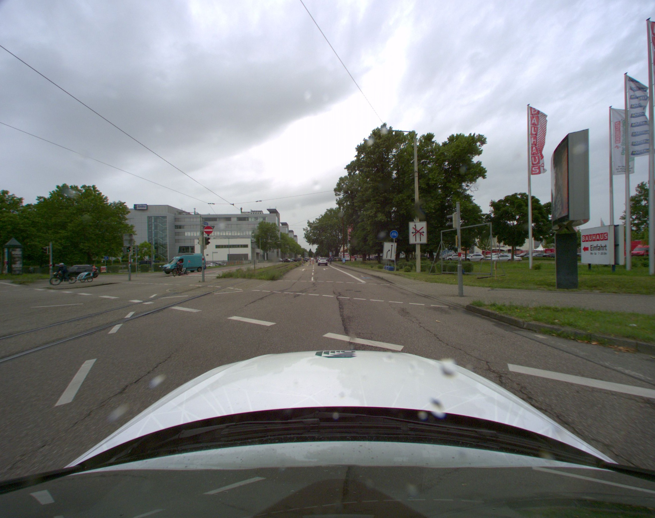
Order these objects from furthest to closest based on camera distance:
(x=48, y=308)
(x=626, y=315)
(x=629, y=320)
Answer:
(x=48, y=308)
(x=626, y=315)
(x=629, y=320)

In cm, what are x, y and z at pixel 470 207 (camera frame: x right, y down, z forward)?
(1746, -627, 3082)

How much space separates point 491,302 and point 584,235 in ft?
43.7

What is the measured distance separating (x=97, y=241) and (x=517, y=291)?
59840mm

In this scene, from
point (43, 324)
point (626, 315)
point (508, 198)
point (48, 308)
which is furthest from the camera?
point (508, 198)

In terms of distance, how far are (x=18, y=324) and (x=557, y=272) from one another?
17221mm

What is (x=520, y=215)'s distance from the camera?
27.5 metres

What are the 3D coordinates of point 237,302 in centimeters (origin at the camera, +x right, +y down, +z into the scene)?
(-314, 148, 817)

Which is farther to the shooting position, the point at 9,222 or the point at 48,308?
the point at 9,222

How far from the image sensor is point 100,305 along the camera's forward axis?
8.28 m

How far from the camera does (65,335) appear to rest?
4915mm

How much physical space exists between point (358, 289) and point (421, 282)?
386 centimetres

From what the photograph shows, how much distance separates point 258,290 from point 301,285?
253 cm

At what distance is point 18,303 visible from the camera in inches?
361

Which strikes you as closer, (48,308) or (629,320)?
(629,320)

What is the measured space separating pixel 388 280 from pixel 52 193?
5952 centimetres

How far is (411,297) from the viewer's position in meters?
8.82

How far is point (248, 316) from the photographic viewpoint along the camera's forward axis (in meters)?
6.18

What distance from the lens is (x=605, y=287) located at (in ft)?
29.7

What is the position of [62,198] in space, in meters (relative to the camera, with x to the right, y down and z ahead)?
(-46.48, -10.08, 42.30)

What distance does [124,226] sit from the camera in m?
46.4

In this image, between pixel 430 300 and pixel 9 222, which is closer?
pixel 430 300

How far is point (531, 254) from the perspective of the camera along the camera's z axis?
57.4 feet
